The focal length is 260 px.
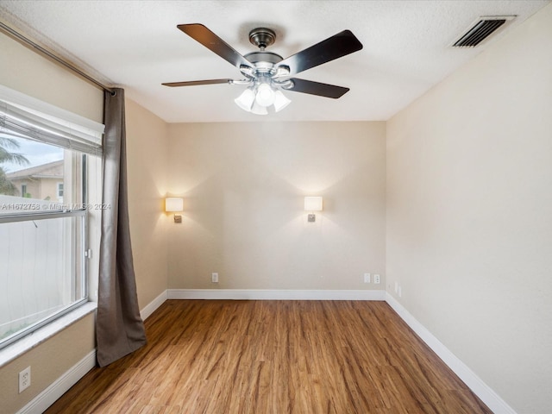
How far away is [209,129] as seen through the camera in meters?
3.69

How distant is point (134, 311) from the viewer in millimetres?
2559

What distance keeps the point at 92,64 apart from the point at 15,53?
1.70 feet

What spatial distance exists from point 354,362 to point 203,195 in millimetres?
2671

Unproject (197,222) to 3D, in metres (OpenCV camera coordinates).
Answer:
(-1.11, 0.22, 3.71)

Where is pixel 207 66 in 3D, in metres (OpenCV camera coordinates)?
(-0.55, -1.11, 2.10)

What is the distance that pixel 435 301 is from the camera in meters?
2.47

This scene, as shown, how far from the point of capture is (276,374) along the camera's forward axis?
2.15 meters

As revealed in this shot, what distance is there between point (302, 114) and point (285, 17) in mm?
1829

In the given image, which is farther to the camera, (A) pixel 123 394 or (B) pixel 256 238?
(B) pixel 256 238

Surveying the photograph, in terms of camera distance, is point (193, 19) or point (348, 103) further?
point (348, 103)

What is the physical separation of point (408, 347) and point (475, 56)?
2.53 metres

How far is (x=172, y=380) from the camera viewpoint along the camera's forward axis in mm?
2086

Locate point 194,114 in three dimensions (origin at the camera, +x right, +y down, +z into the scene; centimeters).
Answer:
(-103, -117, 332)

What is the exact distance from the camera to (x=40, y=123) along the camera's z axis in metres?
1.76

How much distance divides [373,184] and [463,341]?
209cm

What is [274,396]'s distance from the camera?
6.32ft

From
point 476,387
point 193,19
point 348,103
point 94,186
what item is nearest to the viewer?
point 193,19

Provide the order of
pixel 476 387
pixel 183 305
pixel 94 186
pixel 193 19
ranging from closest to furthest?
pixel 193 19, pixel 476 387, pixel 94 186, pixel 183 305

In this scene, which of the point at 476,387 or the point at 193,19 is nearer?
the point at 193,19

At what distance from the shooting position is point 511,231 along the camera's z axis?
5.44ft

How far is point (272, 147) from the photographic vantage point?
367 cm

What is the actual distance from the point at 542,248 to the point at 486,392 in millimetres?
1129
